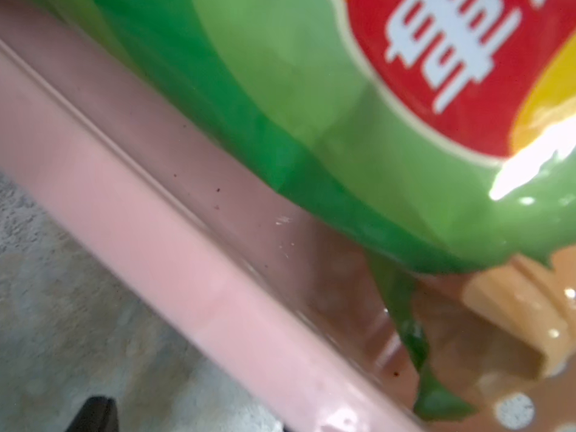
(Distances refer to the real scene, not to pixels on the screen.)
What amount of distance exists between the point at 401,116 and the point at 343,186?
0.01 m

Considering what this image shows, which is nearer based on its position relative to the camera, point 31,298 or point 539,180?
point 539,180

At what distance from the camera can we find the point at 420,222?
0.229 feet

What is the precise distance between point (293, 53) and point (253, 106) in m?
0.01

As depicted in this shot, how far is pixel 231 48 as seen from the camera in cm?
6.5

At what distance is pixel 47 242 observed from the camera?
0.12 meters

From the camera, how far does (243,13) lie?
6.3 centimetres

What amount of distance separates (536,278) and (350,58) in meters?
0.04

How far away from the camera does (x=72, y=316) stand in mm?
123

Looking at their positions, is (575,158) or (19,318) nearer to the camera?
(575,158)

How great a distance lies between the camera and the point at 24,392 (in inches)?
4.70

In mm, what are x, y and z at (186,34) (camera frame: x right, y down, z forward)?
(-17, -29, 66)

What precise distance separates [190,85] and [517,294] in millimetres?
61

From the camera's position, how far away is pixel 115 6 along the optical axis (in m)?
0.07

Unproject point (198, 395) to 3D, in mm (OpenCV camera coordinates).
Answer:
(-30, 55, 136)

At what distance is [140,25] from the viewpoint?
6.8 cm

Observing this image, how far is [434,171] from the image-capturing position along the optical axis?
67 mm

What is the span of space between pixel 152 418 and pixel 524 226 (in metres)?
0.12

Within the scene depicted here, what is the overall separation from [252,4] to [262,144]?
0.02 meters

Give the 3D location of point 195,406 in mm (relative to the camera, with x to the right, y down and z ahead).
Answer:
(-31, 58, 136)

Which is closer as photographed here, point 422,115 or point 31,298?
point 422,115
